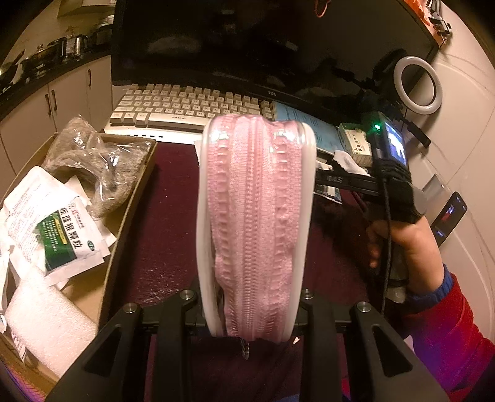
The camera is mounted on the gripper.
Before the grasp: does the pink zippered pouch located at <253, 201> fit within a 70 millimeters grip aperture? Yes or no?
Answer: Yes.
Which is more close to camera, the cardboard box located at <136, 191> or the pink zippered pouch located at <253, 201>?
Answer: It's the pink zippered pouch.
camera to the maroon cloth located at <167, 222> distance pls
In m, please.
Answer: 0.189 meters from the camera.
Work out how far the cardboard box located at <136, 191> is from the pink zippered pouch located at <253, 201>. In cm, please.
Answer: Somewhere around 15.2 centimeters.
